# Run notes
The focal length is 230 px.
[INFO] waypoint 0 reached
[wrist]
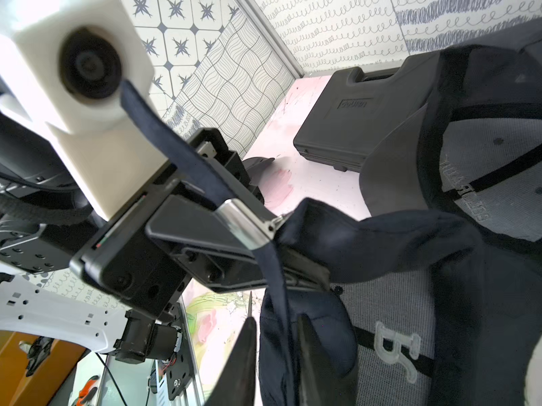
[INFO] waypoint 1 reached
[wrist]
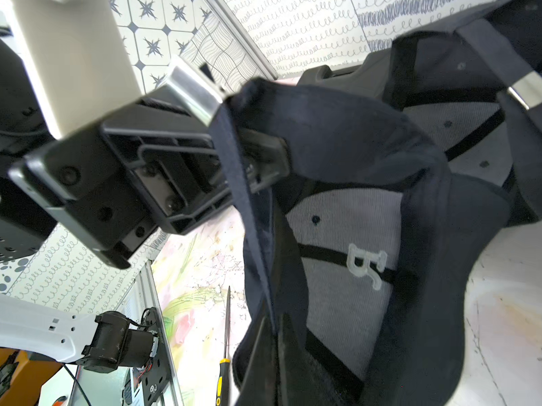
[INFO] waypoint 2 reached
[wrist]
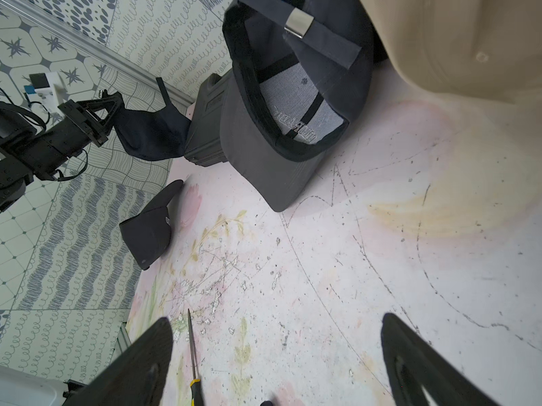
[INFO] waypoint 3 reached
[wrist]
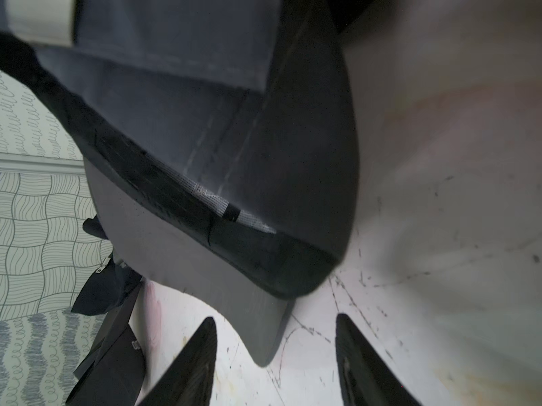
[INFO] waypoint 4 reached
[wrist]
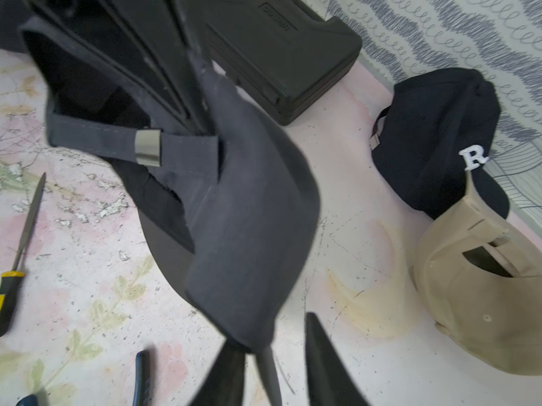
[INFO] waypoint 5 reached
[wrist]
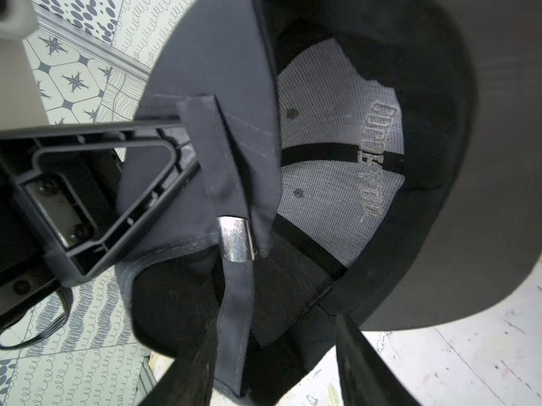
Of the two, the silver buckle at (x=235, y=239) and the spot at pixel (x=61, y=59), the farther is the spot at pixel (x=61, y=59).
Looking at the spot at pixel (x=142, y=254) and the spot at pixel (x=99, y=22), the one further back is the spot at pixel (x=99, y=22).
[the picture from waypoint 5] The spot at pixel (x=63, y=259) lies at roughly 10 cm from the camera.
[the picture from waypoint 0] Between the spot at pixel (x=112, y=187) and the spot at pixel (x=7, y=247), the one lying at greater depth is the spot at pixel (x=7, y=247).
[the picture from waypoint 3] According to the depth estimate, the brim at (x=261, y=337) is 17 cm from the camera.
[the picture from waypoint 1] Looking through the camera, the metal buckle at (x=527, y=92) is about 16 cm away.
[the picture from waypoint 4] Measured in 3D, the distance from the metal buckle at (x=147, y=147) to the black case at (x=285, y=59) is 29 cm.
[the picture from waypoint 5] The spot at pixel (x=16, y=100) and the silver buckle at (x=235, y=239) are 13 cm apart.
